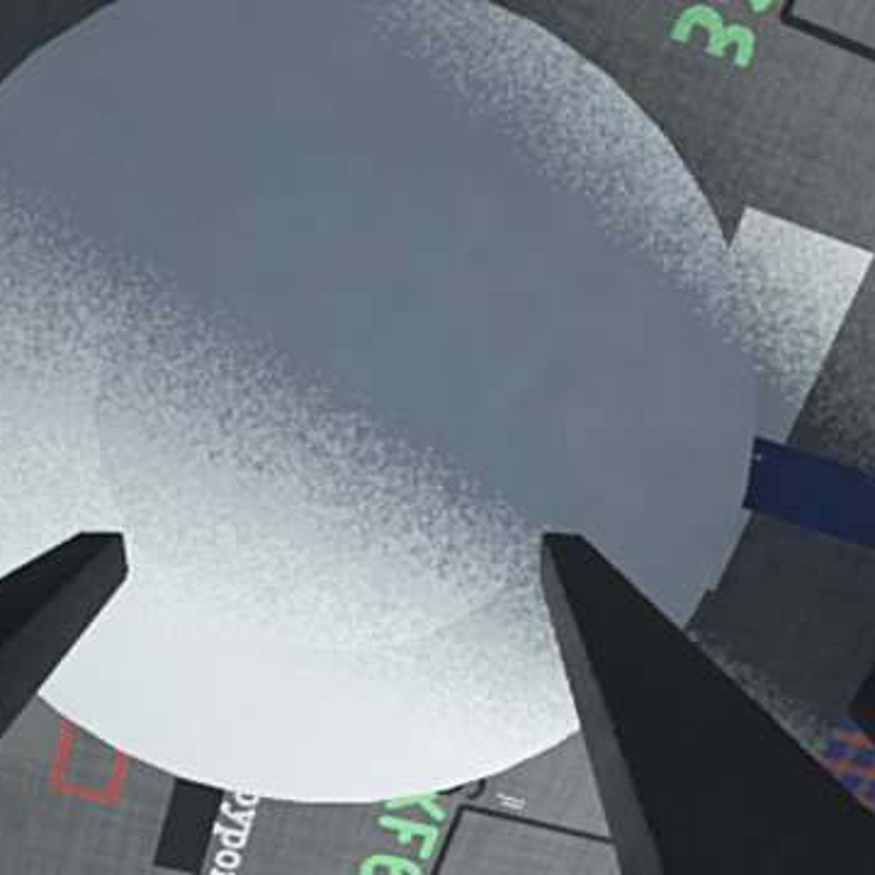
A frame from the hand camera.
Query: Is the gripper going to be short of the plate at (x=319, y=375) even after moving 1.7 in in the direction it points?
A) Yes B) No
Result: A)
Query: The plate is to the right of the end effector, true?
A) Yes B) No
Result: B)
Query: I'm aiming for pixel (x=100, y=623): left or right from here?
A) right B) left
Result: B)
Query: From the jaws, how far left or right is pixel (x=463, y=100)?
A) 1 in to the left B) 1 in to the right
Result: B)
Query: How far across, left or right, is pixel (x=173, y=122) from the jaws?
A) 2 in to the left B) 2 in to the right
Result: A)
